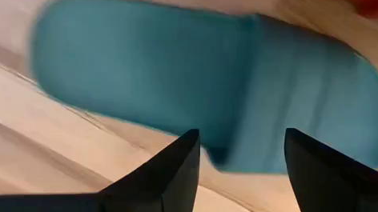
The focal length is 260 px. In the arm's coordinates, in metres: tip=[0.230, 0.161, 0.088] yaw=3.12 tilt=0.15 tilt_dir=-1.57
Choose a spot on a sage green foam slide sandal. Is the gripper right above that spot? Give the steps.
Sage green foam slide sandal: pixel (216, 87)
Going straight down, the gripper lands at: (235, 93)
Gap right in the picture ≈ -0.014 m
Gap up in the picture ≈ 0.005 m
Picture right, in the arm's axes = (cos(yaw), sin(yaw)) = (cos(3.12), sin(3.12)) = (-1.000, 0.022)
Picture up, in the arm's axes = (-sin(yaw), cos(yaw)) = (-0.022, -1.000)
Move = gap right × picture right + gap up × picture up = -0.014 × (-1.000, 0.022) + 0.005 × (-0.022, -1.000) = (0.014, -0.005) m
Target = tip + move = (0.230, 0.161) + (0.014, -0.005) = (0.244, 0.156) m
Distance to move = √(0.014² + (-0.005)²) = 0.015 m
Lined up (within 0.02 m)? 0.015 < 0.02, so yes
